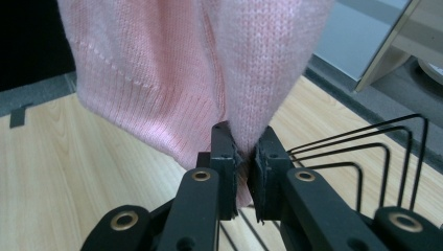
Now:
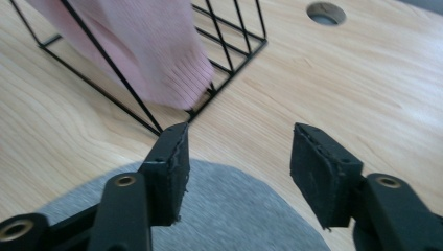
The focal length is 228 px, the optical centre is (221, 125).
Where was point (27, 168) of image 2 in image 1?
out of view
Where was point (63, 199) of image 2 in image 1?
out of view
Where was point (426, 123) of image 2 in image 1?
out of view
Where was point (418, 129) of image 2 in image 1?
out of view
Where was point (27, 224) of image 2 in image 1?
on the gripper
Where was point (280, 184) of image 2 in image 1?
out of view
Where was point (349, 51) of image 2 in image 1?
out of view
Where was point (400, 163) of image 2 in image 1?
out of view
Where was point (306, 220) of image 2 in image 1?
out of view
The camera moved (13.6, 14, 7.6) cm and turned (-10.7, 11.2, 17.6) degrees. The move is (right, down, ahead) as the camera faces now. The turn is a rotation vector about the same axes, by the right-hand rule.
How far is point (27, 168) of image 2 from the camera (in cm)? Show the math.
Same point in image 1: out of view, so can't triangulate
Depth by eye ≈ 17.8 cm
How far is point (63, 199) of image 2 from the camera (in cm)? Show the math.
Same point in image 1: out of view, so can't triangulate
Depth by eye ≈ 15.7 cm
